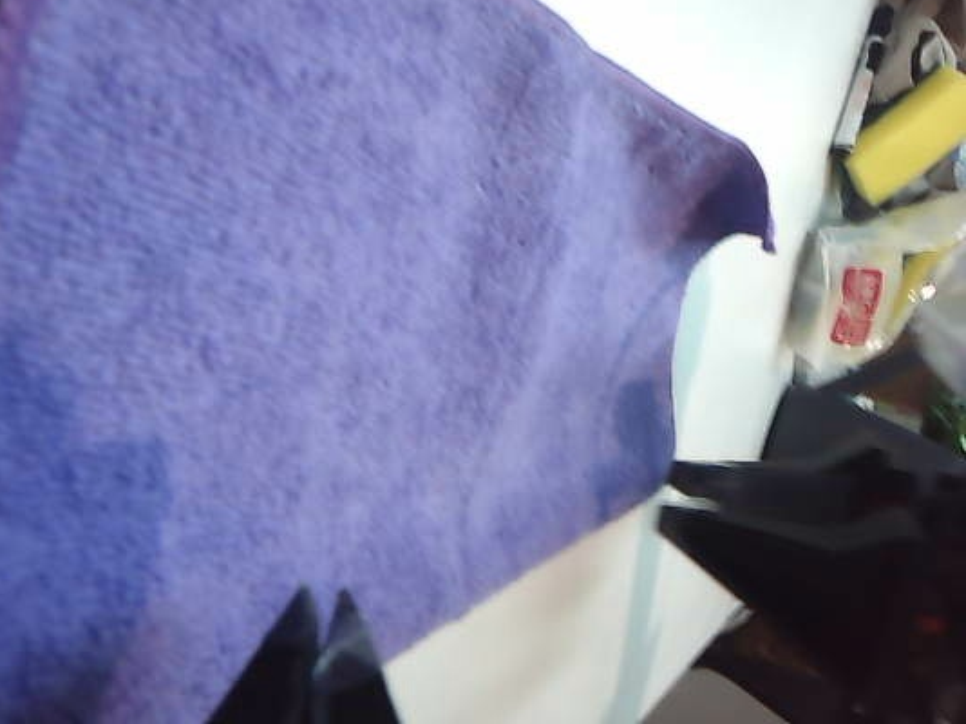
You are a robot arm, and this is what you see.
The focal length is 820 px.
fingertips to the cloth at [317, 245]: 2.5 inches
